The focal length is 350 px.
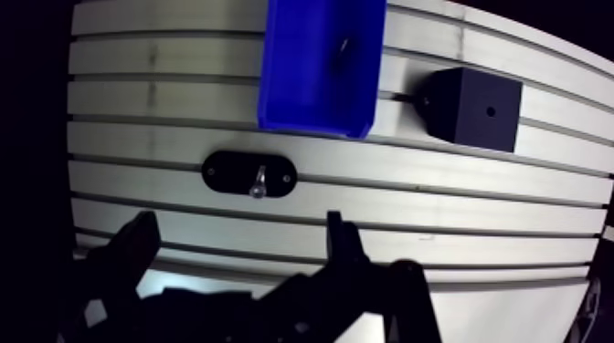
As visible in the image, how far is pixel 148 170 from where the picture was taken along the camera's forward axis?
1.250ft

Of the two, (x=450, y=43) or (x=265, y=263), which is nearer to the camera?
(x=450, y=43)

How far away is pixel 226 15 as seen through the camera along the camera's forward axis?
342 mm

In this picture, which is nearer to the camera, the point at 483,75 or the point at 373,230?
the point at 483,75

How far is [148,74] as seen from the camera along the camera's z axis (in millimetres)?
359

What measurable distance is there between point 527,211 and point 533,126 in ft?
0.38

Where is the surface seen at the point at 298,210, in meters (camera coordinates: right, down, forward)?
(-0.006, 0.033, 0.395)

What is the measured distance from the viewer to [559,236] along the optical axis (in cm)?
41.7

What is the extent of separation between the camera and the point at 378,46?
286 mm

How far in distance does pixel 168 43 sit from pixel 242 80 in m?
0.10

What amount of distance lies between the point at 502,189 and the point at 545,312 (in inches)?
9.65

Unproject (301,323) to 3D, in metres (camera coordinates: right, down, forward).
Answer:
(0.000, 0.039, 0.092)

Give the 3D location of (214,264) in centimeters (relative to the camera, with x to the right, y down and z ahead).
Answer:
(-10.9, 10.1, 41.0)

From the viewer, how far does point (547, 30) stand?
34.5 cm

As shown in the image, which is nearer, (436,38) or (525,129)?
(436,38)

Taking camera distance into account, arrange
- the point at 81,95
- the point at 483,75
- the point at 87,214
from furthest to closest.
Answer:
1. the point at 87,214
2. the point at 81,95
3. the point at 483,75

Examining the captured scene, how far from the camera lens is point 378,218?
15.75 inches

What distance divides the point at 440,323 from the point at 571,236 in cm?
25.0

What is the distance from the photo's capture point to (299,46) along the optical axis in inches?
13.81

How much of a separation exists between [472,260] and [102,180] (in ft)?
1.59

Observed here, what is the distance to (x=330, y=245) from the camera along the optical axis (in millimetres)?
139

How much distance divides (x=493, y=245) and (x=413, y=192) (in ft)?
0.48

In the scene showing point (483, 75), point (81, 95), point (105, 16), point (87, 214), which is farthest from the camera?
point (87, 214)
